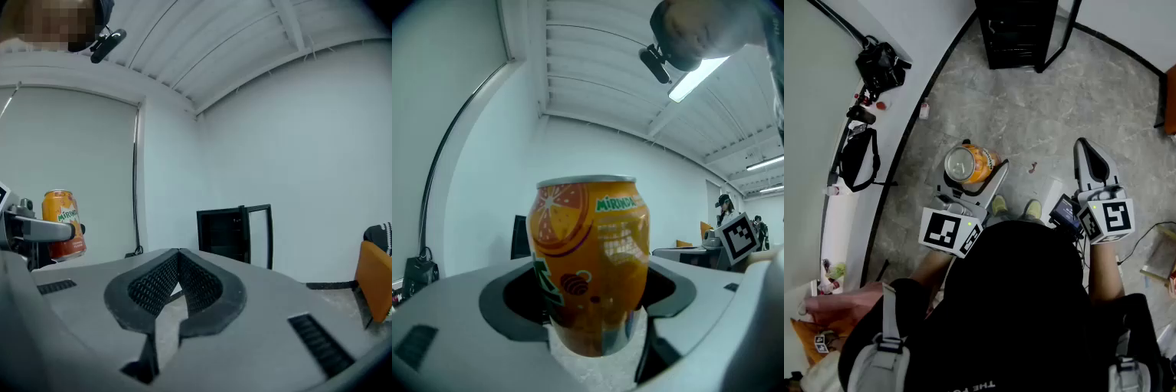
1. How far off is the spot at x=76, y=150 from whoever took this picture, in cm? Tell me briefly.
It's 76.3 centimetres away.
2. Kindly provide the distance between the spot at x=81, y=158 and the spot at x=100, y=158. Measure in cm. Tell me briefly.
~20.5 centimetres
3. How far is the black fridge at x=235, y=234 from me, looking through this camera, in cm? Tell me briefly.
That's 97.6 centimetres.
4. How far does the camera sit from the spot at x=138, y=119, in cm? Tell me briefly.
127.3 centimetres or so.
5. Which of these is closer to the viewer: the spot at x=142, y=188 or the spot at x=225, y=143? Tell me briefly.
The spot at x=142, y=188 is nearer the lens.
